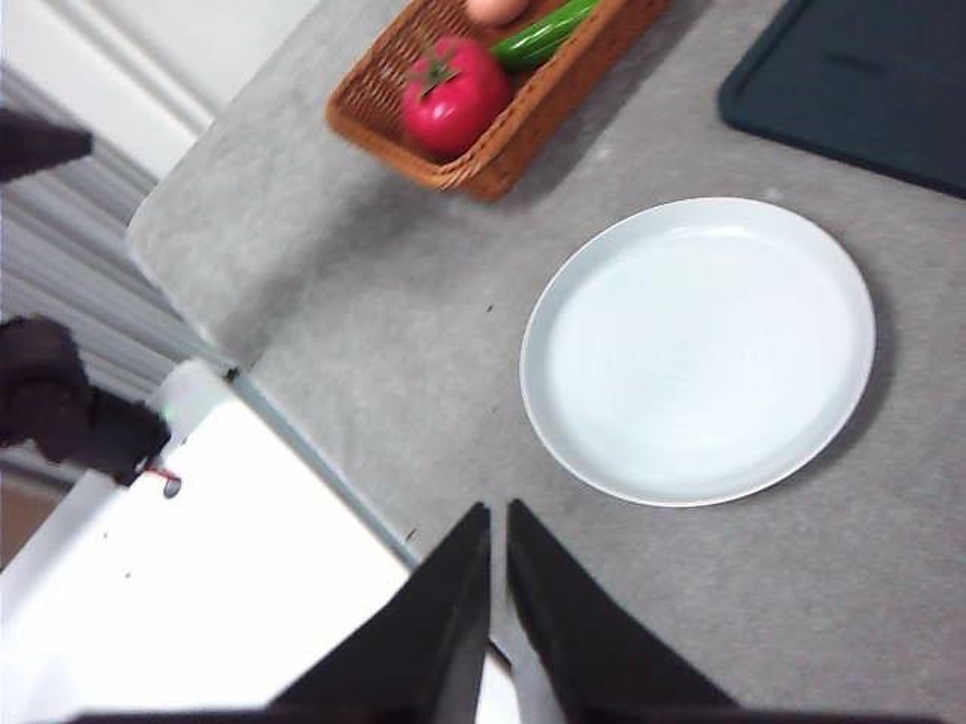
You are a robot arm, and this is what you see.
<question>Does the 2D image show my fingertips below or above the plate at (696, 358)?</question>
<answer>below</answer>
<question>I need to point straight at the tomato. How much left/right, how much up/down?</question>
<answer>left: 2.6 cm, up: 7.8 cm</answer>
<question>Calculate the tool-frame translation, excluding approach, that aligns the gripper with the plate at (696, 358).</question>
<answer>right: 11.0 cm, down: 6.2 cm</answer>
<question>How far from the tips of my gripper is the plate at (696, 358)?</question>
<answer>~27.5 cm</answer>
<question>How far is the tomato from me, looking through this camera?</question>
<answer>~47.9 cm</answer>
